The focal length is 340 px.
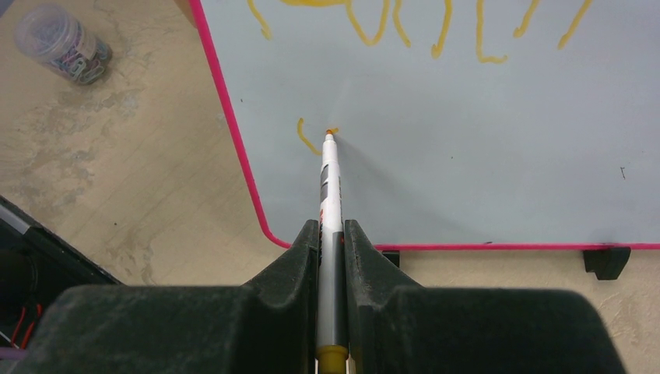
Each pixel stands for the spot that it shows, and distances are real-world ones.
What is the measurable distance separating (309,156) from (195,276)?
0.17m

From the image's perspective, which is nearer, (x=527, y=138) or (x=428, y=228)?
(x=527, y=138)

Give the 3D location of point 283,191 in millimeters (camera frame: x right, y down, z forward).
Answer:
(-38, -1, 241)

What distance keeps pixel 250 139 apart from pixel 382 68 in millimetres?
93

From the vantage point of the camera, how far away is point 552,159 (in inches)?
8.15

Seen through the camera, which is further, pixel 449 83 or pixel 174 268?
pixel 174 268

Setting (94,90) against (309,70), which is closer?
(309,70)

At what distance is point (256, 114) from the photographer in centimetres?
20.4

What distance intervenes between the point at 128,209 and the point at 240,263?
130 mm

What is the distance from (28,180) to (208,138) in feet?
0.66

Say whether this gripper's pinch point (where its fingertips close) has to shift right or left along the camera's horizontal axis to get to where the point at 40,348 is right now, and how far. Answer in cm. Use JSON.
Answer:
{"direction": "left", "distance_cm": 2.6}

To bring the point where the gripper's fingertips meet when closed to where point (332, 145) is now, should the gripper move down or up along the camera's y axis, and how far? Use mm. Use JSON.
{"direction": "up", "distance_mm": 42}

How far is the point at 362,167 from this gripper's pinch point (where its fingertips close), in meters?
0.08

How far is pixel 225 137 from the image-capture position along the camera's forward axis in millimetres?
334

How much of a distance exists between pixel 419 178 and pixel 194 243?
0.701ft

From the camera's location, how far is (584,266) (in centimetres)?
26.6

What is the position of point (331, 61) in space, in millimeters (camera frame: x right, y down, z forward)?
(-3, -70, 180)

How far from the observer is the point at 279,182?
0.24 metres

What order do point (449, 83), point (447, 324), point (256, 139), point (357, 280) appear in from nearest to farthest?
point (447, 324)
point (357, 280)
point (449, 83)
point (256, 139)

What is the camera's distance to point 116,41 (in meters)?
0.38

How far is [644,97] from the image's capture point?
0.585 feet

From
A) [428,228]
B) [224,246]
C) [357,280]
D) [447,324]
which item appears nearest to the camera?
[447,324]

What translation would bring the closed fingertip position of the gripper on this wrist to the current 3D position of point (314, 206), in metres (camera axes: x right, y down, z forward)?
(-0.014, -0.005, 0.098)

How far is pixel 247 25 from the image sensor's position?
17.0 centimetres

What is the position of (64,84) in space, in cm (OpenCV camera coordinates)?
(-30.5, -12.2, 37.5)

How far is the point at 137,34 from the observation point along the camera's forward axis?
380 mm

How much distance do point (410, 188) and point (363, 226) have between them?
4.9 cm
